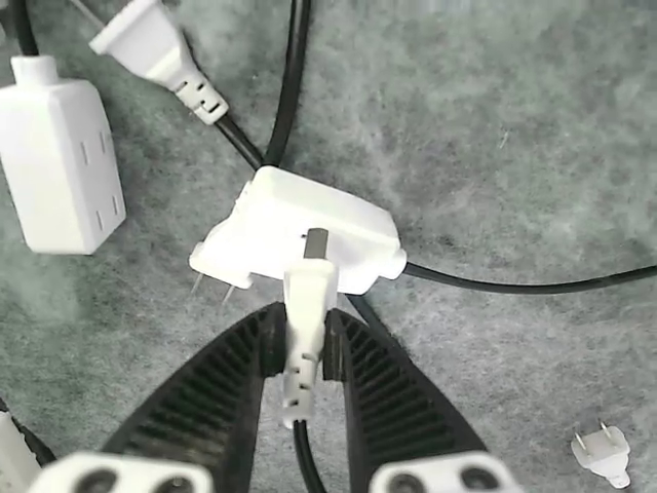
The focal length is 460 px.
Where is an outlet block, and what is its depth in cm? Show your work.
Pixel: (56, 164)
Endpoints: (38, 57), (76, 253)
Size in the image = sqrt((76 - 38)**2 + (253 - 57)**2) = 200 px
Physical size ~ 5.7 cm
Distance = focal length * physical size / size in the image = 460 * 5.7 / 200 = 13.1 cm
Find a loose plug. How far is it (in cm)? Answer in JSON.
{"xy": [149, 41], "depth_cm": 13.1}
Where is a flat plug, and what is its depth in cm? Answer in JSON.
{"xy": [317, 247], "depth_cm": 13.5}
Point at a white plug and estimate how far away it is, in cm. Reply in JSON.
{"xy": [308, 282], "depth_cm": 12.8}
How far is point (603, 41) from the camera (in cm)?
13.9
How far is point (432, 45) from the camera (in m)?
0.140
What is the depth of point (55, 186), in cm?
13.4
